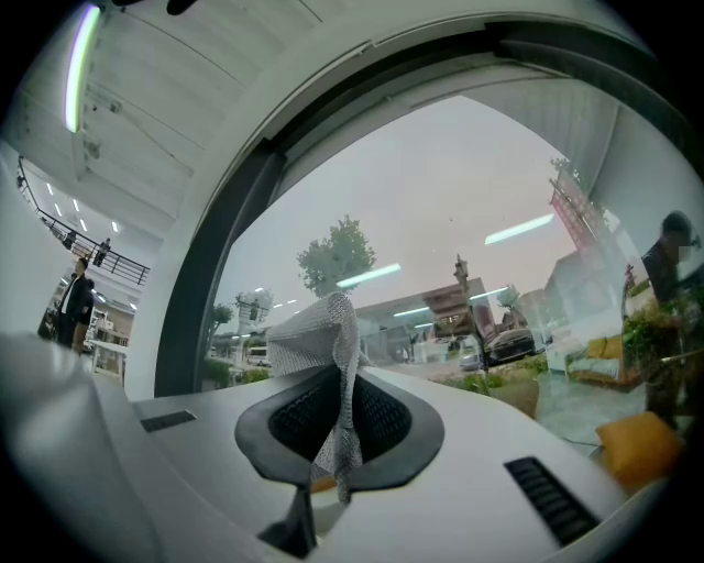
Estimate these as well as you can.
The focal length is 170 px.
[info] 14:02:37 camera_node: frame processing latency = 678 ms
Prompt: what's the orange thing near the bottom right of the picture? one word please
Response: cushion

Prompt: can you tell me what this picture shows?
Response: a fisheye view of a grey mesh piece draped over a dark, open-looking shape on a white surface, with a big window behind it looking out on trees and parked cars.

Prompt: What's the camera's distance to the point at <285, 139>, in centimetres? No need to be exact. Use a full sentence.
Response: Relative to the camera, the point at <285, 139> sits at a depth of 85 cm.

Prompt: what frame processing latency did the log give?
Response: 678 ms

